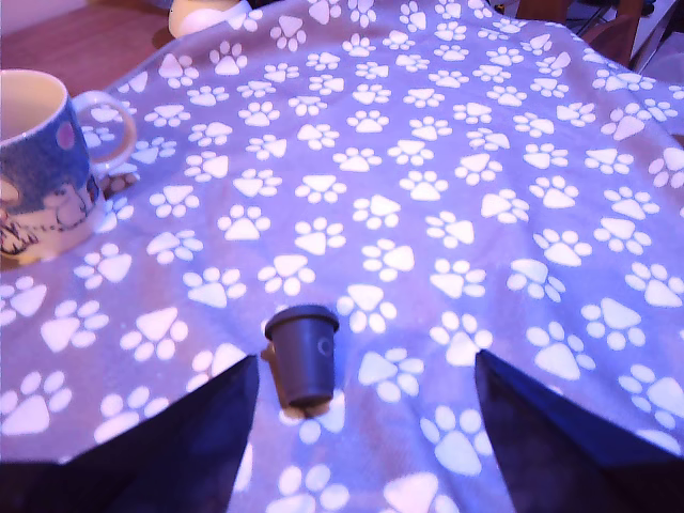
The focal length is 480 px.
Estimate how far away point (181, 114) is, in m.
0.390
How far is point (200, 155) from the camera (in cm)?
35.4
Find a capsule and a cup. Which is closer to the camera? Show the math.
Capsule: at (301, 354), depth ≈ 21.7 cm
Cup: at (45, 165), depth ≈ 25.3 cm
Depths: 21.7 < 25.3
Answer: capsule
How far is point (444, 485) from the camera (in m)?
0.201
